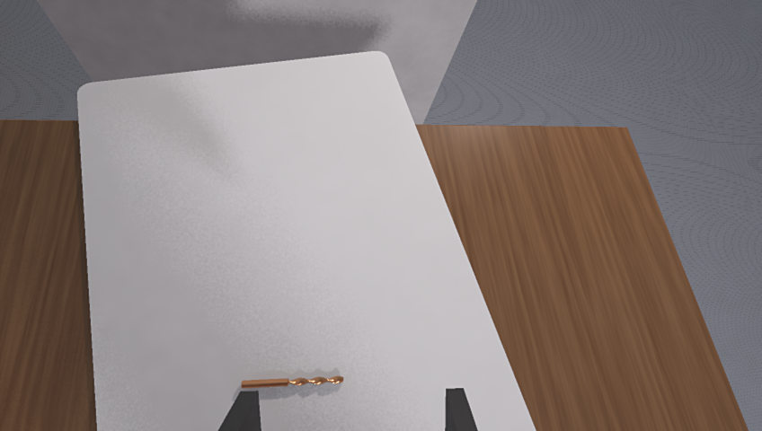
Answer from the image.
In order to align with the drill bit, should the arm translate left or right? left
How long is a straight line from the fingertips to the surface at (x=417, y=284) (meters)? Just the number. 0.123
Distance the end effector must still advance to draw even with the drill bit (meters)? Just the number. 0.076
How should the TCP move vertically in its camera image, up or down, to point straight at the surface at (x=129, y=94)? up
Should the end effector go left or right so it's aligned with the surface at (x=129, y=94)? left
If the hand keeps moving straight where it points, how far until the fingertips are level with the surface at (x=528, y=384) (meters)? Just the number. 0.099
